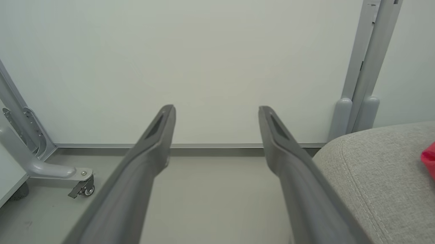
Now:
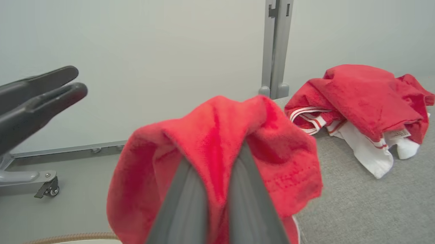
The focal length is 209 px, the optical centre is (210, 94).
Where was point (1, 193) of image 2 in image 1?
[40, 183]
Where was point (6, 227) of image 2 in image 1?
[39, 223]
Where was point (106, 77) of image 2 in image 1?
[150, 73]
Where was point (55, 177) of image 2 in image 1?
[91, 177]
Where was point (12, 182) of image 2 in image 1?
[49, 176]
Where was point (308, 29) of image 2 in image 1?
[424, 24]
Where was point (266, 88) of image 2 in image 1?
[348, 100]
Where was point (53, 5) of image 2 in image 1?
out of view
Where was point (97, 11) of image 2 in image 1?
out of view
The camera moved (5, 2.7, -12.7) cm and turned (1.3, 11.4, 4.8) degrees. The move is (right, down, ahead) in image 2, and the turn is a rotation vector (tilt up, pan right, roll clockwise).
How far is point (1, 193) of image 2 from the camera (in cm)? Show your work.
Same point in image 1: (40, 183)
Lens distortion: too large to triangulate
Estimated depth: about 68.8 cm
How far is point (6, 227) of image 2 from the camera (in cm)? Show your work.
Same point in image 1: (39, 223)
Lens distortion: too large to triangulate
Estimated depth: about 58.3 cm
